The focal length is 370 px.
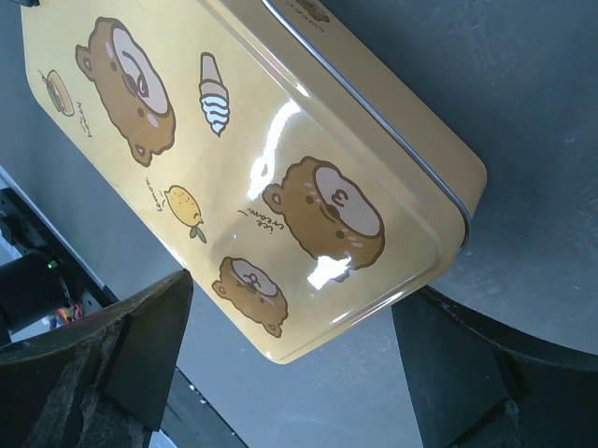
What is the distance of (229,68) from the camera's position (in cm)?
10.6

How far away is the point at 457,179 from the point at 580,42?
55 mm

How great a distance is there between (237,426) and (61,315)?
8.64 inches

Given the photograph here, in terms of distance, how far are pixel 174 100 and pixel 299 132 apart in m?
0.051

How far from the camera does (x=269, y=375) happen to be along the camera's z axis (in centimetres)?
26.6

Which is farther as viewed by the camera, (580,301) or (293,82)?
(580,301)

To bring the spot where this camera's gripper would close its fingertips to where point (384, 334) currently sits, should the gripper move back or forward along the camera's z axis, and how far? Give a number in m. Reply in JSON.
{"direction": "forward", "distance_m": 0.045}

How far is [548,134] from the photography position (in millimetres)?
122

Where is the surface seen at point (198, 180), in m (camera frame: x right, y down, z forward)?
(-0.037, -0.017, 0.136)

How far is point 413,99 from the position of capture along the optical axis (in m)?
0.126

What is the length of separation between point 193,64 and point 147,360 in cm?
8.9

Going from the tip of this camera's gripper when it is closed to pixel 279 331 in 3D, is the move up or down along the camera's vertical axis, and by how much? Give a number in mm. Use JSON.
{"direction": "down", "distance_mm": 23}

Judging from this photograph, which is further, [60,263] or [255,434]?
[60,263]

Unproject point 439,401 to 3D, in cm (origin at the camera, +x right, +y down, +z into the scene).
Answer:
(3.8, 4.7, 9.8)

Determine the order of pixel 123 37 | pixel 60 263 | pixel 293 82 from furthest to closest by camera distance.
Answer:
pixel 60 263 > pixel 123 37 > pixel 293 82

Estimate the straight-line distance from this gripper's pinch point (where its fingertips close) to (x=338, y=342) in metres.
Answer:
0.086

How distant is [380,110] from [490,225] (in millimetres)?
73

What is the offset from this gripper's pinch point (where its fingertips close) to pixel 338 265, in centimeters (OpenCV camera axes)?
(1.6, -0.8, -3.3)

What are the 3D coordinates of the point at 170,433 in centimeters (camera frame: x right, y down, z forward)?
(-14.2, 22.9, 40.2)

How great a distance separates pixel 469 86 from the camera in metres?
0.128

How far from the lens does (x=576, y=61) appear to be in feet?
0.364

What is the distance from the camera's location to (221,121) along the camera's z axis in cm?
11.7

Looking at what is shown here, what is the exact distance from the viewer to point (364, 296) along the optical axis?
11.6 cm

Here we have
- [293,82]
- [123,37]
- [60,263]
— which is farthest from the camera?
[60,263]

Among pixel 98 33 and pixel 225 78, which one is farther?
pixel 98 33

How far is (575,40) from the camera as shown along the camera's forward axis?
109 millimetres

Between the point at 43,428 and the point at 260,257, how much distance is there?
3.23 inches
